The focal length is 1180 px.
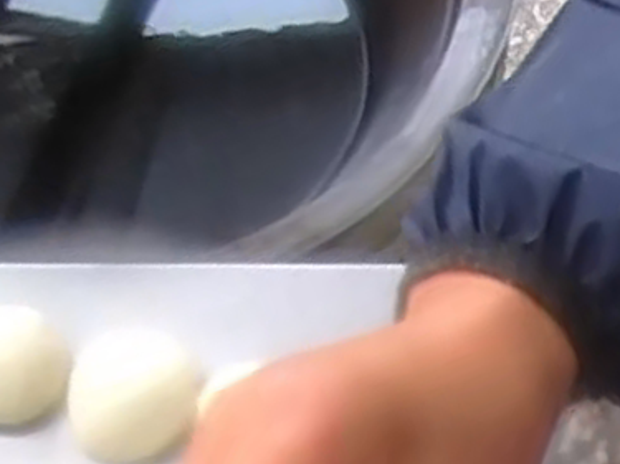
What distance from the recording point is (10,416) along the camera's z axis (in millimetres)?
557

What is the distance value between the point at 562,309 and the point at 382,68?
0.753 meters

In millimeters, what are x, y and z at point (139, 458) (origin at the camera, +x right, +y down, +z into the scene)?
(-75, 101, 542)

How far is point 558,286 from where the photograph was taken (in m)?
0.274

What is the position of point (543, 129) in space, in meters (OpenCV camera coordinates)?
(0.059, -0.026, 0.298)

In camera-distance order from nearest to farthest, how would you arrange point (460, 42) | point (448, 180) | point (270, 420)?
point (270, 420) → point (448, 180) → point (460, 42)

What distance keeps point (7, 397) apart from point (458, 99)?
1.189 ft

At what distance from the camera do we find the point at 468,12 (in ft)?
2.677

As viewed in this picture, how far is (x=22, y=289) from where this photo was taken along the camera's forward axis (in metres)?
0.591

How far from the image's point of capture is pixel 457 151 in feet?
0.979

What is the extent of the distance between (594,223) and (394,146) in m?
0.522

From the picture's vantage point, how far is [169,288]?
579 millimetres

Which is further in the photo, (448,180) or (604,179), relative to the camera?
(448,180)

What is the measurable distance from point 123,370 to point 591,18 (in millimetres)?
310

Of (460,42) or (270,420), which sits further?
(460,42)

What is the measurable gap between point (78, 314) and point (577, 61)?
1.075 feet

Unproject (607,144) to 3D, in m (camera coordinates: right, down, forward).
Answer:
(0.073, -0.022, 0.285)

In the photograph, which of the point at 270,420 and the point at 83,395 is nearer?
the point at 270,420

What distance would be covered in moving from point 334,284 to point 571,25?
273 mm

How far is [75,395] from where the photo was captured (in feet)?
1.831

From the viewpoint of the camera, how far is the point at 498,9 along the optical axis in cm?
79.4

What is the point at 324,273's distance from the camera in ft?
1.911

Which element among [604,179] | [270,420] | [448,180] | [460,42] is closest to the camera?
[270,420]
